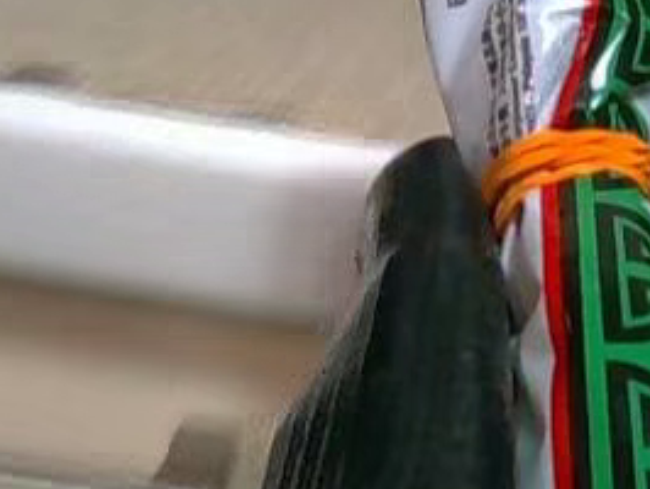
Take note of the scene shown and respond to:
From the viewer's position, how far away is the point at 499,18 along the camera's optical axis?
0.303 feet

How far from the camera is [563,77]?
0.283 feet

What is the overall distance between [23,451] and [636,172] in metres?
0.215

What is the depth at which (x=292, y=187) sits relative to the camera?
21.3 cm

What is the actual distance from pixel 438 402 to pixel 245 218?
6.19 inches

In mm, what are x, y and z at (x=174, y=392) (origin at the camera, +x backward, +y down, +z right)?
(-252, 35, -35)

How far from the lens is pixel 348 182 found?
21.1 centimetres

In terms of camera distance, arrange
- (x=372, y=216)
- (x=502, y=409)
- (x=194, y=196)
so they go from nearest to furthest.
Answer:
(x=502, y=409) → (x=372, y=216) → (x=194, y=196)

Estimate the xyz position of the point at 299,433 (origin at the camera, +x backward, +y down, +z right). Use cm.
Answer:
(-6.9, 1.3, -0.1)

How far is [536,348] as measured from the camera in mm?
72

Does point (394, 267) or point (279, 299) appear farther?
point (279, 299)

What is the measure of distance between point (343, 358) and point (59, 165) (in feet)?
0.526

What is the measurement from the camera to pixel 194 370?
0.248 m

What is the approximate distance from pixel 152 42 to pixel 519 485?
0.681ft

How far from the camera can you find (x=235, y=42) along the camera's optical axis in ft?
0.866

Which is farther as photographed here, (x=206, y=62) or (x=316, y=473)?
(x=206, y=62)

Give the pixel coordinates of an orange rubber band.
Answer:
(577,160)

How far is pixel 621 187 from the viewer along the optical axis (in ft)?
0.257
